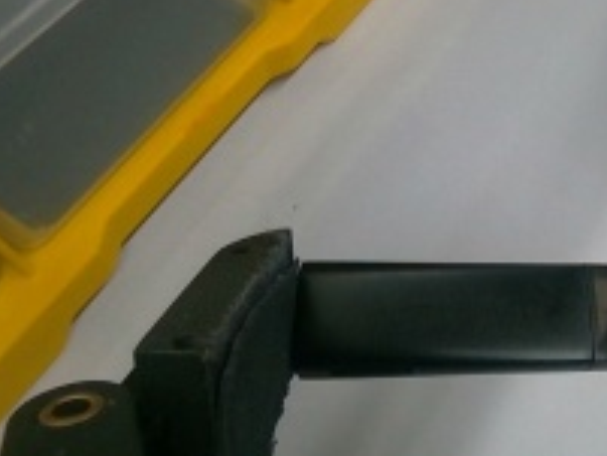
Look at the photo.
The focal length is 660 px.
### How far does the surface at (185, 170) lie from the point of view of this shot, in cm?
24.1cm from the camera.

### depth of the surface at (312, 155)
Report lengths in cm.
About 24.1cm from the camera.

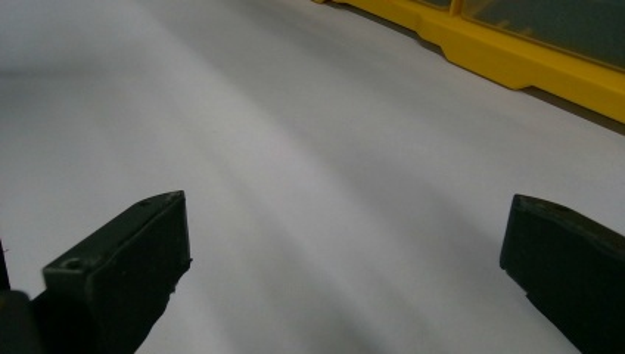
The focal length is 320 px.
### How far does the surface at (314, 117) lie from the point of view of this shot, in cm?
21.0cm from the camera.

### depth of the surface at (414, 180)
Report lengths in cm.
About 17.2cm from the camera.

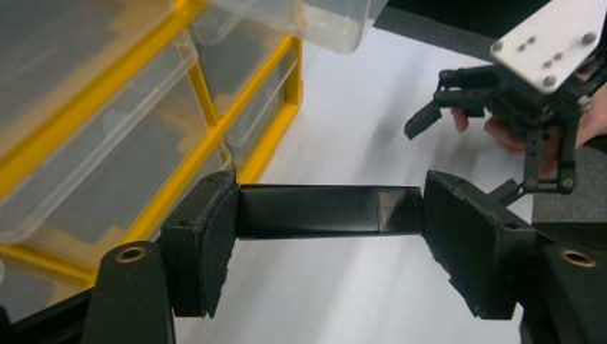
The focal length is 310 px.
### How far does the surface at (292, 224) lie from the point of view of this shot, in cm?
8.8cm from the camera.

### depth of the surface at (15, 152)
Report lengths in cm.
About 10.9cm from the camera.

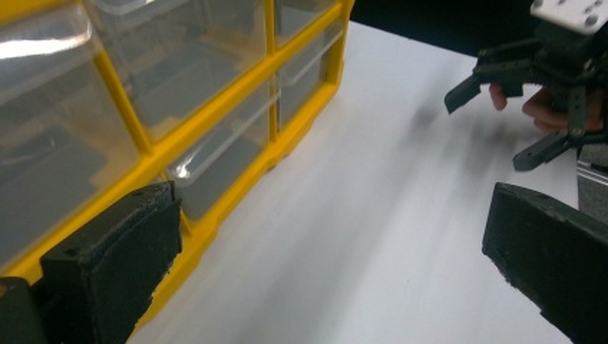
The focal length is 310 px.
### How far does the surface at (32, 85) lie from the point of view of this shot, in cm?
10.8cm from the camera.

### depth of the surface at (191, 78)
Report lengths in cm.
About 17.8cm from the camera.

